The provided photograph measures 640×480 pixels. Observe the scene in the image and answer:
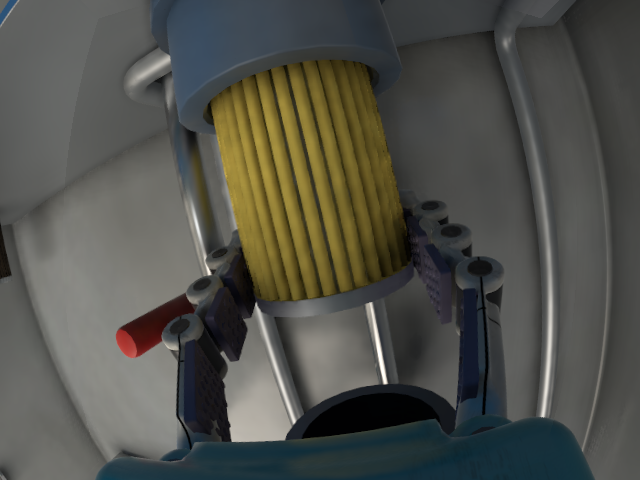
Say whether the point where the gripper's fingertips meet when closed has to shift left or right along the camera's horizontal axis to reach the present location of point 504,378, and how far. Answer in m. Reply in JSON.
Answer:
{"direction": "right", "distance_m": 0.039}

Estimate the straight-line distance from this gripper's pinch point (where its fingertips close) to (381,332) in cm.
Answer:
10.6

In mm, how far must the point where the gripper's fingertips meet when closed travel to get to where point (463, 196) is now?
138

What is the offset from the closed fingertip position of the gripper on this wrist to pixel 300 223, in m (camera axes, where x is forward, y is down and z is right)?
(-0.044, -0.007, -0.010)

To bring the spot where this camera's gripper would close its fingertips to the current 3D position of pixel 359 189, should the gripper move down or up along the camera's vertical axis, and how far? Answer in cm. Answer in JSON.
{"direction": "up", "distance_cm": 1.8}

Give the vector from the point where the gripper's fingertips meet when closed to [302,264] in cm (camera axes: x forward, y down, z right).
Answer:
(-4.2, 0.7, -0.9)

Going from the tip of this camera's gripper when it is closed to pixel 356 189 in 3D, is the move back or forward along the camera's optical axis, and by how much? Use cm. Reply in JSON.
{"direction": "back", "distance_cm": 4.3}

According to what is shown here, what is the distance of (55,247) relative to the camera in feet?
1.239

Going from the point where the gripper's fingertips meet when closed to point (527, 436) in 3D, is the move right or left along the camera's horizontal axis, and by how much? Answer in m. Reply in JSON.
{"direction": "right", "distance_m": 0.024}

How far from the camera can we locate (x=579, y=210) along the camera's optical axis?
20.6 centimetres

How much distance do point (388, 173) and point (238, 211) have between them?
58 mm

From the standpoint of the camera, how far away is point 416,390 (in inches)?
7.17

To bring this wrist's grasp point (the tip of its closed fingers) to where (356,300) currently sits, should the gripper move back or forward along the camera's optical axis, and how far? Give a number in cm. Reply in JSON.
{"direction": "back", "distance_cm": 4.2}

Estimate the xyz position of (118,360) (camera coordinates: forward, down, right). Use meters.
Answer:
(0.377, 0.169, -0.282)

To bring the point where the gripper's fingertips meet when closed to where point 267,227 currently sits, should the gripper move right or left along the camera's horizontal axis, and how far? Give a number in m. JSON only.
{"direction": "left", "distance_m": 0.021}

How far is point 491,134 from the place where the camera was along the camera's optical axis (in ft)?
0.711

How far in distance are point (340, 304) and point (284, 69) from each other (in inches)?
3.26

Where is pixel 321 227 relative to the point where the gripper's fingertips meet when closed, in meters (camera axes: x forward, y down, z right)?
(-0.041, -0.005, -0.003)

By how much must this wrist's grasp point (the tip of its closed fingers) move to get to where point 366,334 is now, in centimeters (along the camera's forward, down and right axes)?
(12.3, 8.0, 3.7)

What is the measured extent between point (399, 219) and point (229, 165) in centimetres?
6.7
